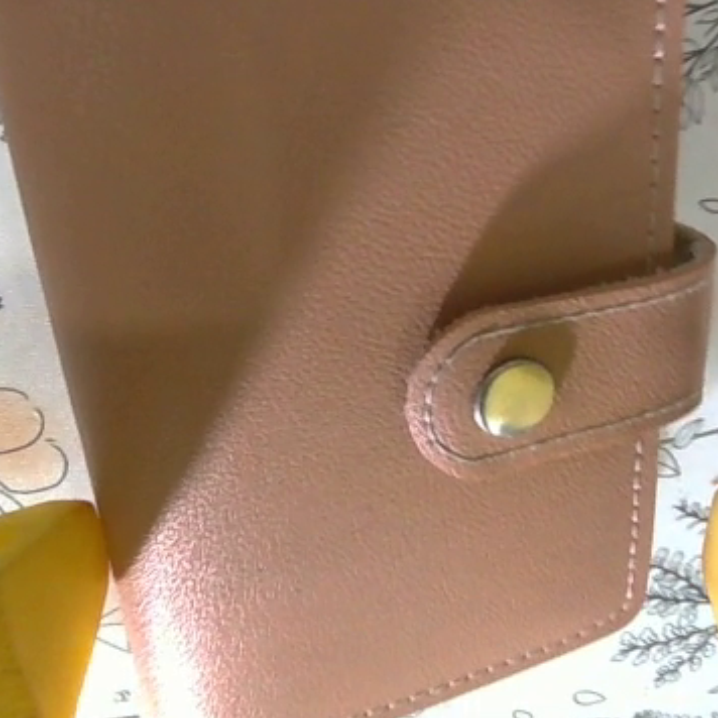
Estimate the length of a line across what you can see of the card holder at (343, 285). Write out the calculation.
Physical span ≈ 7.6 cm
Opposite edges: (57, 340), (710, 278)
Span in pixels = √((710 - 57)² + (340 - 278)²) = 656 px
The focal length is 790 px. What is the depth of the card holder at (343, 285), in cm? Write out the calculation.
Depth = focal length × physical span / span in pixels = 790 × 7.6 / 656 = 9.2 cm
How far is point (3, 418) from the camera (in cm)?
10.3
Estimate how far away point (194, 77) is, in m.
0.074
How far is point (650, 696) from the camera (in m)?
0.151
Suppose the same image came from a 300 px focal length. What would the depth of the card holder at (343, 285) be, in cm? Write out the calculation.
Depth = focal length × physical span / span in pixels = 300 × 7.6 / 656 = 3.5 cm
